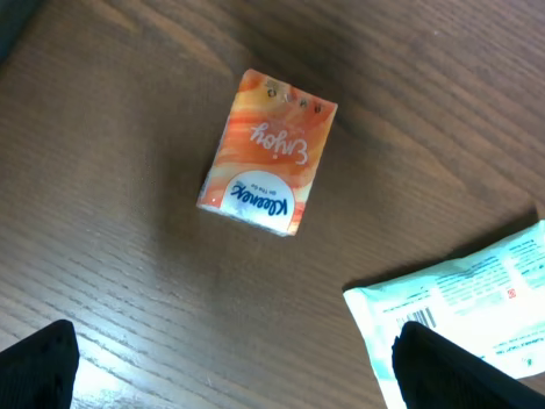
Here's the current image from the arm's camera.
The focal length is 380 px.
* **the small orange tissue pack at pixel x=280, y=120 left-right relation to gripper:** Right.
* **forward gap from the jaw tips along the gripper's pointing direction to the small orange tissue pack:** 0.123m.
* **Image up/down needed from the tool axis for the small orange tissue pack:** Up.
